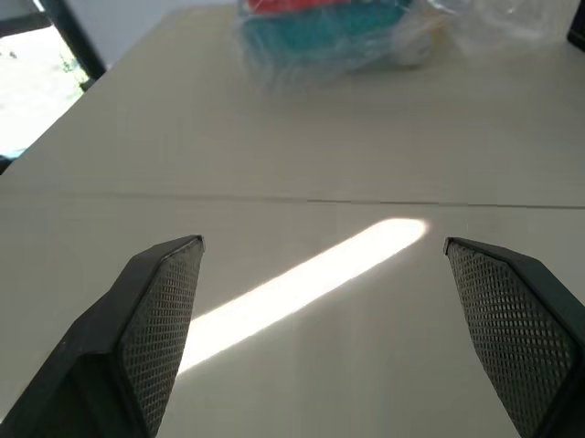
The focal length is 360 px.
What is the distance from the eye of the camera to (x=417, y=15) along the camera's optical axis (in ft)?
1.001

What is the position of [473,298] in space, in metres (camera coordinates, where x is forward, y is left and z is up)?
(0.089, -0.045, -0.020)

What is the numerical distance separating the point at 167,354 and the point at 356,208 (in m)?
0.179

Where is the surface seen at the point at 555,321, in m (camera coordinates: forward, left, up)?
(0.061, -0.045, -0.018)

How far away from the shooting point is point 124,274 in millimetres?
72

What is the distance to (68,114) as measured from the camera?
16.63 inches

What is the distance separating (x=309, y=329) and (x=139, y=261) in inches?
4.93

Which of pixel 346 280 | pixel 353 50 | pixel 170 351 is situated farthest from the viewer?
pixel 353 50

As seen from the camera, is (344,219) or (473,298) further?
(344,219)

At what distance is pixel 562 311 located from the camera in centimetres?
6.2

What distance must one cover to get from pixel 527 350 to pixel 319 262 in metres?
0.147

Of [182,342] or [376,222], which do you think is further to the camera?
[376,222]

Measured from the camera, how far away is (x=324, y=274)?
0.205 metres

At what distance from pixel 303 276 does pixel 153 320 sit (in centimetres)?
14.4

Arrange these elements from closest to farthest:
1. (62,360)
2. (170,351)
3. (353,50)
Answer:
1. (62,360)
2. (170,351)
3. (353,50)

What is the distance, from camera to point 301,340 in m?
0.181

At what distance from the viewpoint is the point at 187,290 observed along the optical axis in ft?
0.293

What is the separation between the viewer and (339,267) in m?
0.206

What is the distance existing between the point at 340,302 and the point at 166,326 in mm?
130

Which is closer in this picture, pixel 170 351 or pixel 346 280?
pixel 170 351

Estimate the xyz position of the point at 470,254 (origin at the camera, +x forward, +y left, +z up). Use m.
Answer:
(0.091, -0.045, -0.009)

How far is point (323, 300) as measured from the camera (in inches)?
7.67

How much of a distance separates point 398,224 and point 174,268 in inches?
6.47
